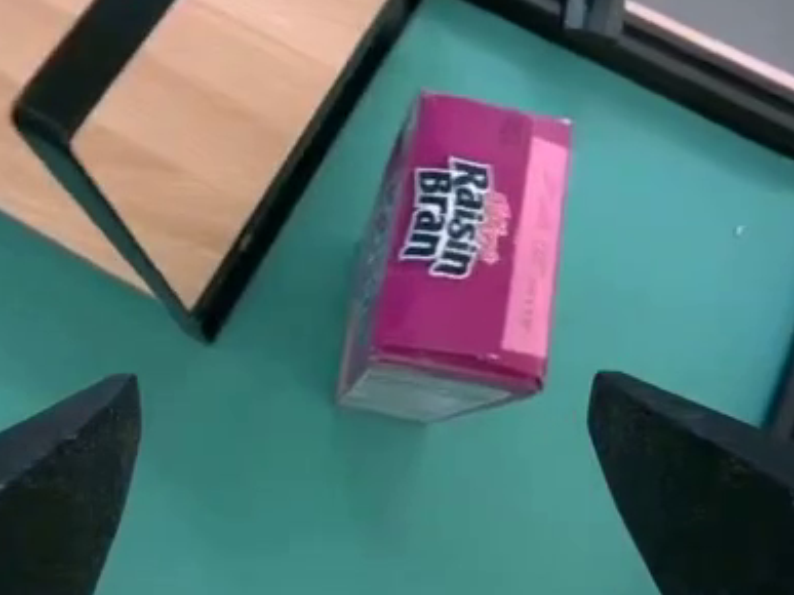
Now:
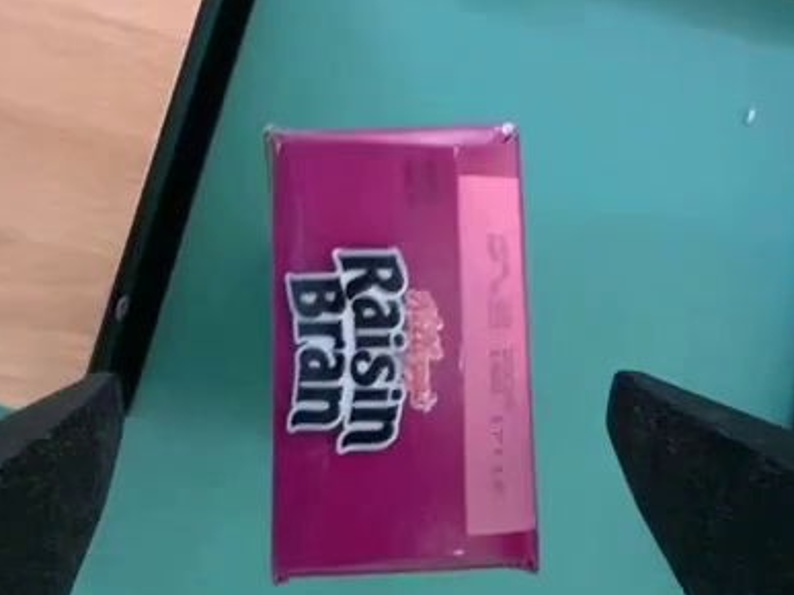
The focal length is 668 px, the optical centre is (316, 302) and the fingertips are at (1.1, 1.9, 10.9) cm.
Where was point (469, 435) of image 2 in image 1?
[513, 285]
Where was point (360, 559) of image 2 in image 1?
[431, 344]
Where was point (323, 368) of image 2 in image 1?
[430, 223]
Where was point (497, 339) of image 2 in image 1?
[540, 234]
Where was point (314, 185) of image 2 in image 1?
[444, 121]
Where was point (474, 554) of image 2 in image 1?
[503, 362]
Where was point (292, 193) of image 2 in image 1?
[429, 123]
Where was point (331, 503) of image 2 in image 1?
[420, 305]
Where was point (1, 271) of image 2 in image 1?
[165, 193]
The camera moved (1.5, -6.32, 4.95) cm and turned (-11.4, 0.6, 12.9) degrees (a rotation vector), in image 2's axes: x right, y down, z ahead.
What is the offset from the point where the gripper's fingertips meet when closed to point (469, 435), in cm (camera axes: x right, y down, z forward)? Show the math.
Same point in image 1: (513, 285)
Lens distortion: small
Without the rotation = (513, 285) rotated by (11.4, -0.6, -12.9) degrees = (487, 106)
Shift in y = 106 − 435 = -329 px
Pixels from centre = 106 − 302 = -196 px
Depth = (focal length × move down − pixels from centre × move ahead) / shift = (668 × (-6.32) − (-196) × 4.95) / (-329) = (-4221.76 − (-970.2)) / (-329) = -3251.56 / (-329) = 9.9 cm
Right of the camera = (x − centre x) × depth / focal length = (469 − 316) × 9.9 / 668 = 2.3 cm
Down from the camera = (y − centre y) × depth / focal length = (435 − 302) × 9.9 / 668 = 2.0 cm
Offset = (right, down, depth) − fingertips = (2.3, 2.0, 9.9) − (1.1, 1.9, 10.9) = (1.2, 0.1, -1.0) cm
Between the fingers? yes
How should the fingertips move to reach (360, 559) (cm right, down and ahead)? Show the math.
Same point in image 1: (431, 344)
Lens distortion: small
Without the rotation = (431, 344) rotated by (11.4, -0.6, -12.9) degrees = (417, 185)
Shift in y = 185 − 559 = -374 px
Pixels from centre = 185 − 302 = -117 px
Depth = (focal length × move down − pixels from centre × move ahead) / shift = (668 × (-6.32) − (-117) × 4.95) / (-374) = (-4221.76 − (-579.15)) / (-374) = -3642.61 / (-374) = 9.7 cm
Right of the camera = (x − centre x) × depth / focal length = (360 − 316) × 9.7 / 668 = 0.6 cm
Down from the camera = (y − centre y) × depth / focal length = (559 − 302) × 9.7 / 668 = 3.7 cm
Offset = (right, down, depth) − fingertips = (0.6, 3.7, 9.7) − (1.1, 1.9, 10.9) = (-0.5, 1.8, -1.2) cm
Between the fingers? maybe
